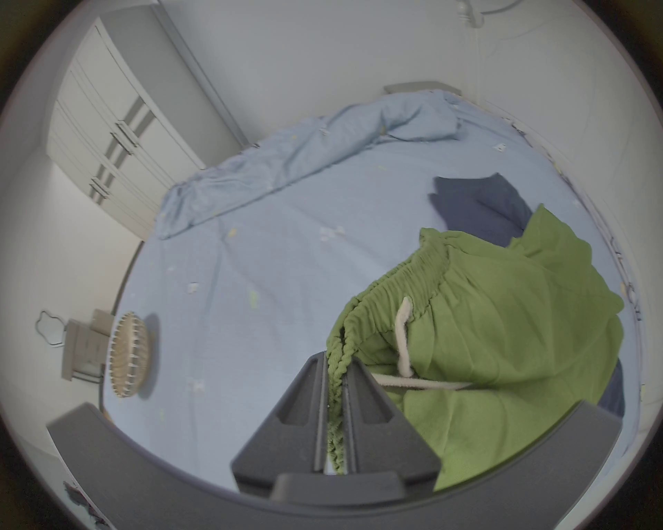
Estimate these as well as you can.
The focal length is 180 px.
[request] what depth is the spot at x=480, y=215 at
(A) 0.256 m
(B) 0.441 m
(C) 0.759 m
[reply] (A)
[request] what depth is the spot at x=178, y=186 at
(A) 0.529 m
(B) 1.103 m
(C) 0.764 m
(D) 1.592 m
[reply] (C)
[request] what depth is the spot at x=321, y=259 at
(A) 0.533 m
(B) 0.121 m
(C) 0.325 m
(D) 0.198 m
[reply] (C)
[request] what depth is the spot at x=340, y=301 at
(A) 0.169 m
(B) 0.103 m
(C) 0.276 m
[reply] (C)
[request] what depth is the spot at x=224, y=382 at
(A) 0.087 m
(B) 0.262 m
(C) 0.125 m
(D) 0.181 m
[reply] (B)
[request] what depth is the spot at x=248, y=295 at
(A) 0.166 m
(B) 0.082 m
(C) 0.338 m
[reply] (C)
